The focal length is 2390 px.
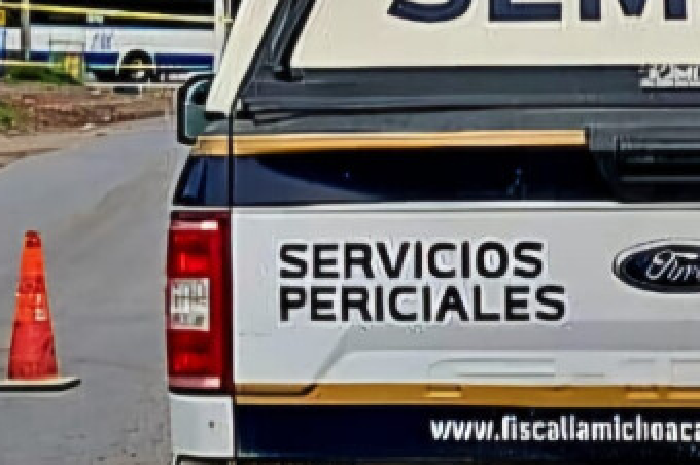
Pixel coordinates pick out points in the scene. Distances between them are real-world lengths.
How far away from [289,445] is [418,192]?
1.92 feet

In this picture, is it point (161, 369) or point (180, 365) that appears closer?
point (180, 365)

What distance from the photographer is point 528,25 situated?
5046mm

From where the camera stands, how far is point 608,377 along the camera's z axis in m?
4.76

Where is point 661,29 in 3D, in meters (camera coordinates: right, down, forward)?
(0.65, -0.43, 5.01)

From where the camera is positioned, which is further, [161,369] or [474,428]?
[161,369]

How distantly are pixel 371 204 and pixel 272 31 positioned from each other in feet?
1.76

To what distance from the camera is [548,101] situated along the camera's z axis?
15.9ft

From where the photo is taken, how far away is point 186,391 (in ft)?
16.1

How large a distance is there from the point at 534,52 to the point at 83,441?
5452mm

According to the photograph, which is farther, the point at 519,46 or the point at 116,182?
the point at 116,182

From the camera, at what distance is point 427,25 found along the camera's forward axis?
507cm

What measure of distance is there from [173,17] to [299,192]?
58361 mm

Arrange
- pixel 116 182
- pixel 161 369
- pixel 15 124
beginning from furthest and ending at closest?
pixel 15 124
pixel 116 182
pixel 161 369

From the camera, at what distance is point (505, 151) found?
476 cm

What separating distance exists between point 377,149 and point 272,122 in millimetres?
232

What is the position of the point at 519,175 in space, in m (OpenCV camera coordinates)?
(0.34, -0.11, 4.76)

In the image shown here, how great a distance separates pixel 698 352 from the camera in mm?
4735

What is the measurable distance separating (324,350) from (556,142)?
2.06 feet

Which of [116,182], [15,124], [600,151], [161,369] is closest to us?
[600,151]

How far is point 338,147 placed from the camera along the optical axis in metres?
4.78

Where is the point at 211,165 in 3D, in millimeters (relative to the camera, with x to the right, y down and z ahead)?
(-282, -136, 4838)

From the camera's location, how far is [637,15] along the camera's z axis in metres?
5.03
